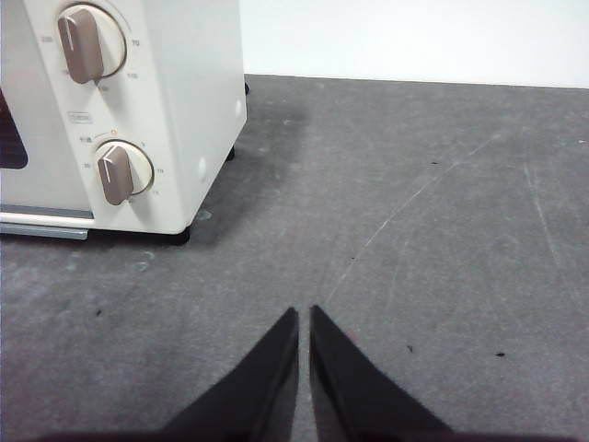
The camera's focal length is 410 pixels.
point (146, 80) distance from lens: 8.9 inches
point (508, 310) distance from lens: 10.5 inches
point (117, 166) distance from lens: 9.6 inches
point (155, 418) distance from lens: 8.2 inches
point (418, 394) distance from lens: 8.7 inches
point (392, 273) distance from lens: 11.7 inches
